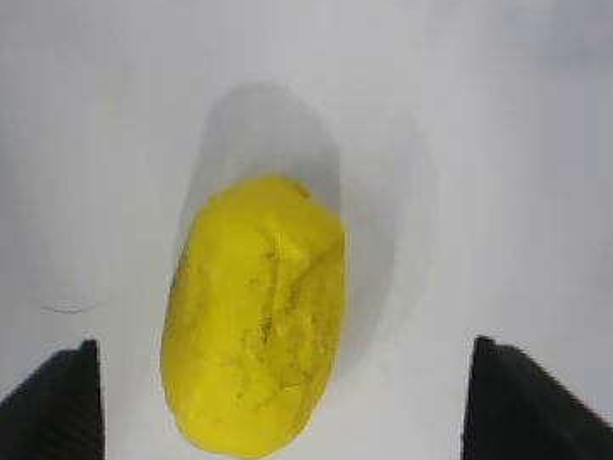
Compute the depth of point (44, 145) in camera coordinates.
23.4 cm
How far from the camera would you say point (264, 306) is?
18.9 cm
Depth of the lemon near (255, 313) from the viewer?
18.9 cm
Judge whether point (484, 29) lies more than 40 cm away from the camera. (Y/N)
N
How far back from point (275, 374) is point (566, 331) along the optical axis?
4.2 cm
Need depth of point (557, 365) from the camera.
23.2 cm
